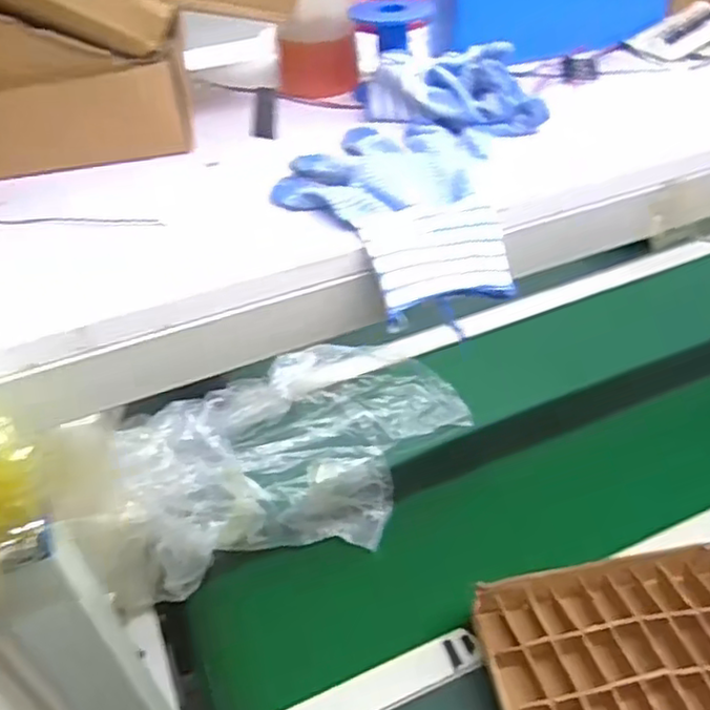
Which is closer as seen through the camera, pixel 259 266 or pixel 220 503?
pixel 259 266

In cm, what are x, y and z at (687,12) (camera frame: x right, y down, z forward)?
(28.6, -29.5, 59.5)

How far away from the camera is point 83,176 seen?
1.520 feet

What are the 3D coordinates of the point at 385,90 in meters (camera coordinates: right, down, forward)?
(0.023, -0.192, 0.504)

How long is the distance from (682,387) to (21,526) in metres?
1.10

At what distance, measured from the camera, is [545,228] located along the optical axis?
1.903 feet

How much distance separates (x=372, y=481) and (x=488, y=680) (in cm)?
30.5

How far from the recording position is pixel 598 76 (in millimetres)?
538

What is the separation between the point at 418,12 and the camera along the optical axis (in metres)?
0.53

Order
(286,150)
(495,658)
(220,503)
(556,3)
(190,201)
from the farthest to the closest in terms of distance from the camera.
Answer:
(220,503)
(495,658)
(556,3)
(286,150)
(190,201)

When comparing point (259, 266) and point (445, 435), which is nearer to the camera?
point (259, 266)

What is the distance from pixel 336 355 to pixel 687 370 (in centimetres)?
65.6

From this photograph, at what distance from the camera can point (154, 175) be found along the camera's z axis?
46.0 cm

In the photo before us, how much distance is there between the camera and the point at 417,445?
36.54 inches

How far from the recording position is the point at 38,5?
391 mm

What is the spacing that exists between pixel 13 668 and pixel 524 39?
613 mm

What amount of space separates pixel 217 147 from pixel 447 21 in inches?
9.52

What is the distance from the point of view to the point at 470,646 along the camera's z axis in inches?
28.43

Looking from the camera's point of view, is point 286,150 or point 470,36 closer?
point 286,150

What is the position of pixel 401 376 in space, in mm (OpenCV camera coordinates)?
(69, 32, 1027)

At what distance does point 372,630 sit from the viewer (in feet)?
3.01

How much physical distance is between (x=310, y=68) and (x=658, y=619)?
0.60 metres

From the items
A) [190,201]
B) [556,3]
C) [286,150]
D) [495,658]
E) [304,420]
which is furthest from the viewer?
[304,420]
